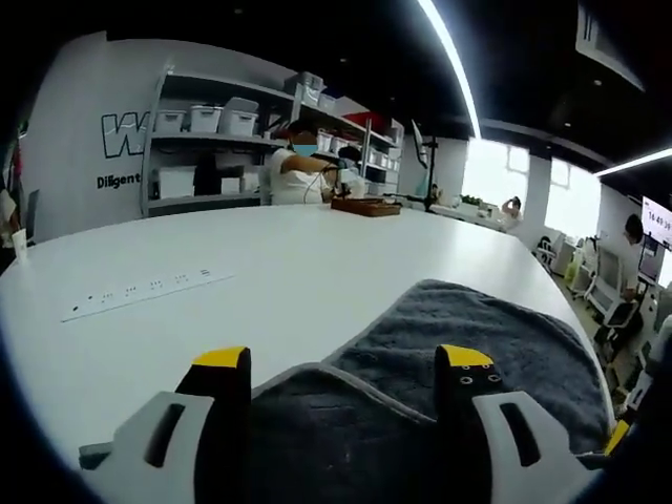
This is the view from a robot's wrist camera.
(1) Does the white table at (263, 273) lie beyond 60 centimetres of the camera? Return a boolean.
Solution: false
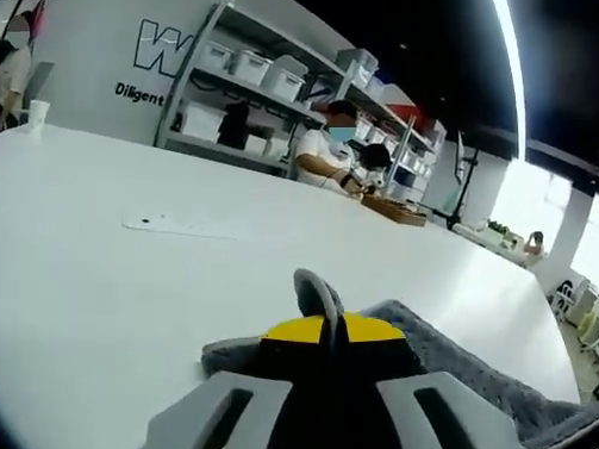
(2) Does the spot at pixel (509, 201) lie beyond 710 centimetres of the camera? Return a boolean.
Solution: false
